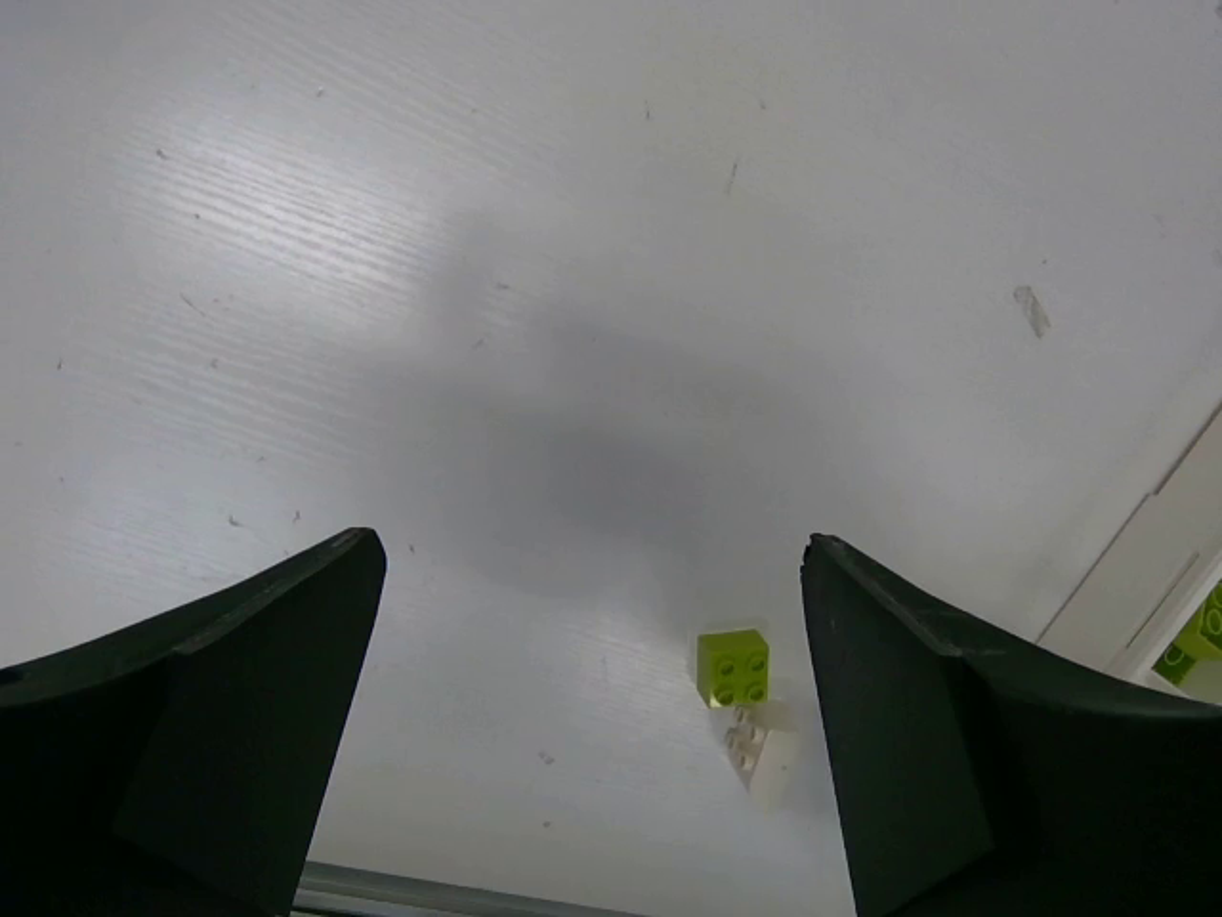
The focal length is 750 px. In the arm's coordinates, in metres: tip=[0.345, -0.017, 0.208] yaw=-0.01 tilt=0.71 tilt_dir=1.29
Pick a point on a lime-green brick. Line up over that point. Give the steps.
Lime-green brick: at (732, 660)
Going straight down, the gripper lands at: (500, 417)
Offset right in the image: about 0.109 m
Offset up in the image: about -0.119 m
Image right, in the arm's axes = (cos(yaw), sin(yaw)) = (cos(-0.01), sin(-0.01)) = (1.000, -0.010)
Image up, in the arm's axes = (-sin(yaw), cos(yaw)) = (0.010, 1.000)
Move = offset right * image right + offset up * image up = 0.109 * (1.000, -0.010) + (-0.119) * (0.010, 1.000) = (0.108, -0.120) m
Goal = tip + move = (0.345, -0.017) + (0.108, -0.120) = (0.453, -0.137) m
Distance to move = sqrt(0.108^2 + (-0.120)^2) = 0.161 m
Already lined up (within 0.02 m)? 0.161 >= 0.02, so no
